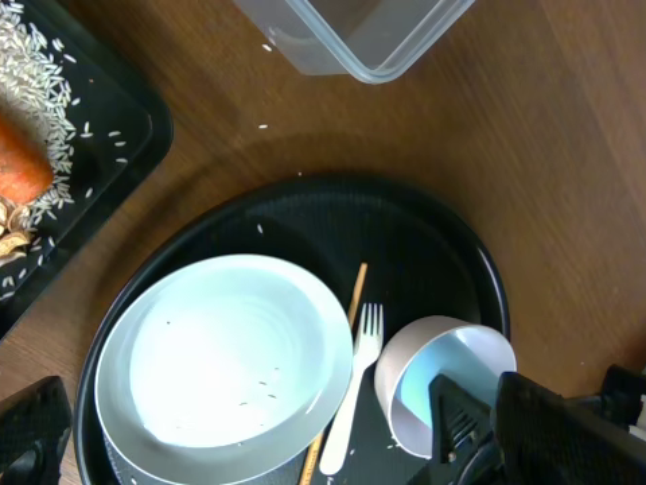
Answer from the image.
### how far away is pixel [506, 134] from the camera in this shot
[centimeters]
37.7 centimeters.

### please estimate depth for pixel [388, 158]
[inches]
13.3 inches.

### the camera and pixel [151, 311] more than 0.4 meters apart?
No.

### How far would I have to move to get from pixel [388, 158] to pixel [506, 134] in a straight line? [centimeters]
11.4 centimeters.

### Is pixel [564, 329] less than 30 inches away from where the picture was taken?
Yes.

